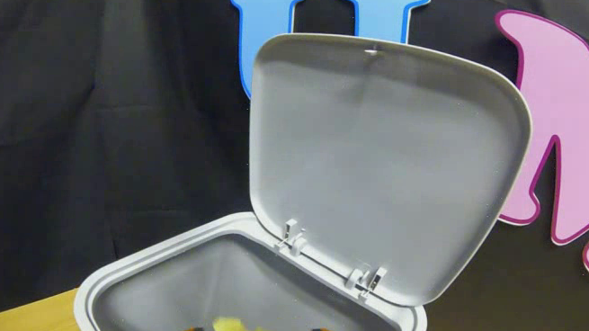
Please report the distance between the lens and the point at (83, 76). No need to be exact. Reply in plain English.
The point at (83, 76) appears at a camera distance of 45cm.
Is the camera more than 85cm away from the point at (128, 216)? Yes or no?
No
Is the point at (316, 272) more remote from the camera than the point at (217, 100)? Yes or no?
No
